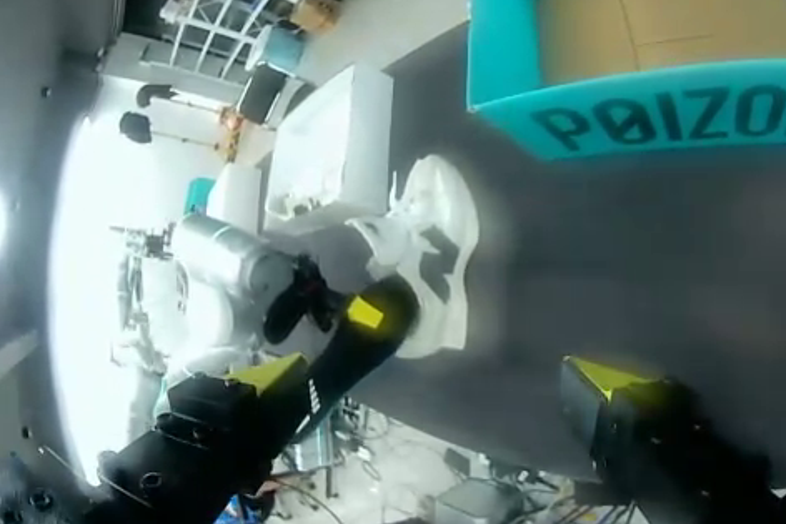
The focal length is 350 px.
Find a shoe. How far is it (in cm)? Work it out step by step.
Pixel: (425, 240)
Edges: (403, 190), (461, 347)
Span in the image = √((461 − 403)² + (347 − 190)²) = 167 px
Physical span ≈ 23.7 cm
Distance = focal length × physical span / span in the image = 350 × 23.7 / 167 = 49.7 cm
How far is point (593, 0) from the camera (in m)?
0.381
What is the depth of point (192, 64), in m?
3.518
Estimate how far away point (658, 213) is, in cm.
32.5
